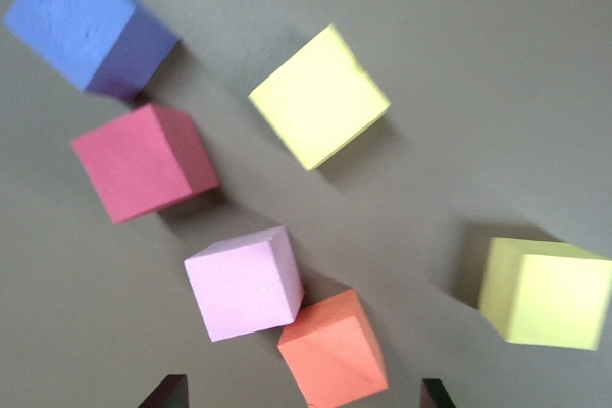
(1) Coming at the red block seen at (146,162) from the same side as the orange block seen at (329,349): is that the right or left in the camera image?
A. right
B. left
Solution: A
(2) Sweeping a vertical line from the image's left edge toward its right, would it reach the red block seen at (146,162) before the orange block seen at (329,349)?
A. no
B. yes
Solution: B
(3) Which side of the photo, top or bottom, should a crop start from so that the pale lilac block seen at (246,283) disappears before the red block seen at (146,162)?
A. top
B. bottom
Solution: B
(4) If pixels are streamed from the bottom row upward, does the red block seen at (146,162) arrive before the pale lilac block seen at (246,283)?
A. yes
B. no
Solution: B
